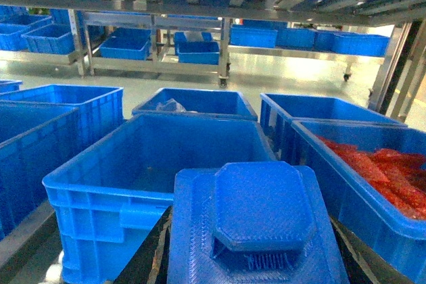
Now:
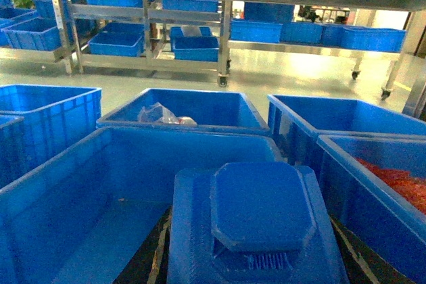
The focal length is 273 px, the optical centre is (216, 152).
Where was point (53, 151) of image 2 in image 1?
[92, 134]
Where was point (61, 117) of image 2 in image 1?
[97, 109]
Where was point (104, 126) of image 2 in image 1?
[138, 113]
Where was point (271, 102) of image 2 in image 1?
[263, 99]
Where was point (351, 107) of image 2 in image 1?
[329, 103]
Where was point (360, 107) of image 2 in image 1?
[336, 103]
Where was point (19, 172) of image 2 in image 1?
[76, 147]
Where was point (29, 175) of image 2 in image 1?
[106, 137]
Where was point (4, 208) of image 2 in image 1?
[98, 153]
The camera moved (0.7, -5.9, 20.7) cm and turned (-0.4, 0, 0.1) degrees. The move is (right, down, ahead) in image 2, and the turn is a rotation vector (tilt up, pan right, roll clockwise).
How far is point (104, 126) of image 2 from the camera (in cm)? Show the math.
Match in image 1: (138, 113)
Lens distortion: small
Corrected for the turn = (138, 113) rotated by (0.4, 0, -0.1) degrees = (138, 111)
Disparity in x = 138 - 104 = 34 px
Pixels from centre = 138 - 216 = -78 px
Depth = (focal length * move right - pixels from centre * move ahead) / disparity = (273 * 0.7 - (-78) * 20.7) / 34 = (191.1 - (-1614.6)) / 34 = 1805.7 / 34 = 53.1 cm
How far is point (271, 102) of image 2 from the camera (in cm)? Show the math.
Match in image 1: (263, 99)
Lens distortion: small
Corrected for the turn = (263, 99) rotated by (0.4, 0, -0.1) degrees = (263, 97)
Disparity in x = 263 - 271 = -8 px, too small to triangulate
Depth: about 92.2 cm
